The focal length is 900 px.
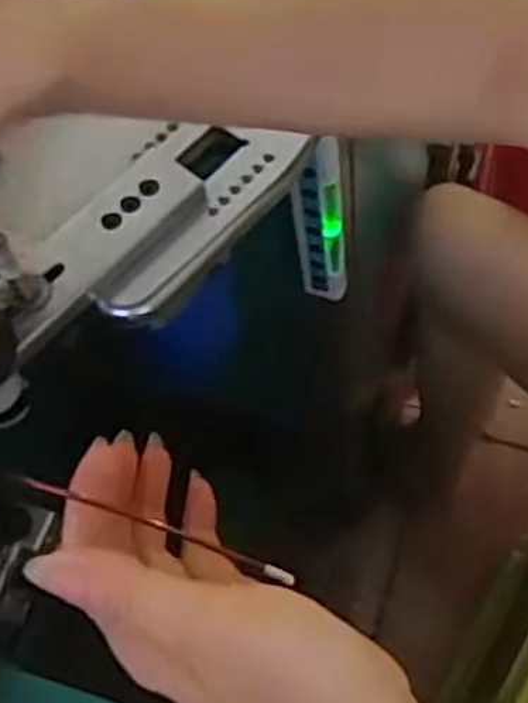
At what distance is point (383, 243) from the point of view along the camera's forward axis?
89.9 centimetres

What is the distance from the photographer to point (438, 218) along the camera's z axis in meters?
0.771

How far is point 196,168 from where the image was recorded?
443mm

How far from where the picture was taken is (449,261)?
30.03 inches

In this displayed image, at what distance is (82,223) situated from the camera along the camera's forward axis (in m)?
0.426

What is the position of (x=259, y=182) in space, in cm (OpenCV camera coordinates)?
(-0.1, -8.1, 44.0)

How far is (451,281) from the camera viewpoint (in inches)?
30.09

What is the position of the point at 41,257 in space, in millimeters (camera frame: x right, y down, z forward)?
(-99, -42, 420)

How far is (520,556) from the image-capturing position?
0.995 m

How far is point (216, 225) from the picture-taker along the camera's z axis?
1.426 feet

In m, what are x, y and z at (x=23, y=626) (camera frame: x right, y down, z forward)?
(-0.138, 0.160, 0.529)

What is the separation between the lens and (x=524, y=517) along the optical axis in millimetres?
1199
